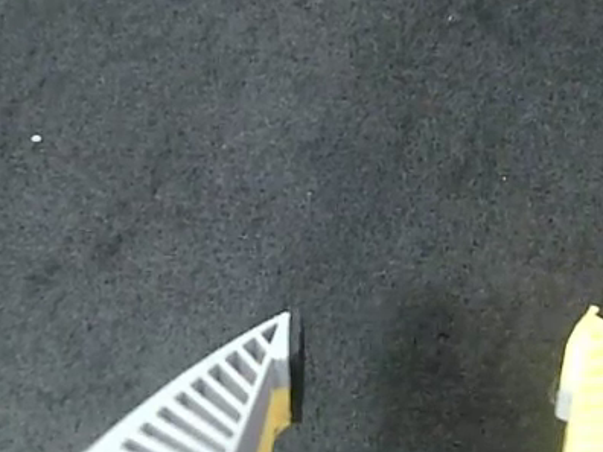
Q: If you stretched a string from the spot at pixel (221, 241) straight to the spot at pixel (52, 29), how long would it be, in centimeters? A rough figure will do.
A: 7
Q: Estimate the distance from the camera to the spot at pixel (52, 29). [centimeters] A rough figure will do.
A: 18
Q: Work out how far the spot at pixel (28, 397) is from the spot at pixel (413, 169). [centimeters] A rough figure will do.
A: 10
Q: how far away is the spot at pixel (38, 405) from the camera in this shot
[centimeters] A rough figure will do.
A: 16
